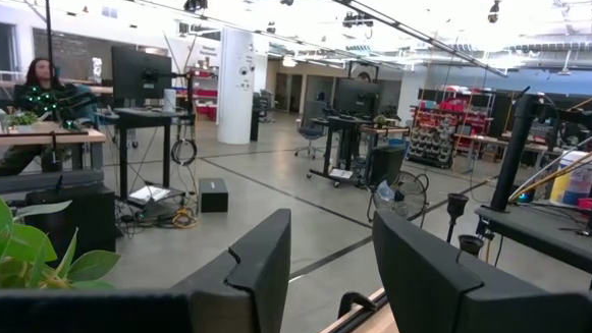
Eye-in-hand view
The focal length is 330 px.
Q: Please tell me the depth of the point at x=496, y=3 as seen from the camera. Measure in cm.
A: About 435.7 centimeters.
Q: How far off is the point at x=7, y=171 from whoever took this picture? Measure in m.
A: About 2.302 meters.
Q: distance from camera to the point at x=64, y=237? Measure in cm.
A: About 220.7 centimeters.
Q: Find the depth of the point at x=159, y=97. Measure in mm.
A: About 3088 millimeters.
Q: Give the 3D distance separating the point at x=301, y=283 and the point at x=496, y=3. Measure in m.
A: About 4.574 meters.
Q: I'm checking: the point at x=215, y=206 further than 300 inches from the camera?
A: No.
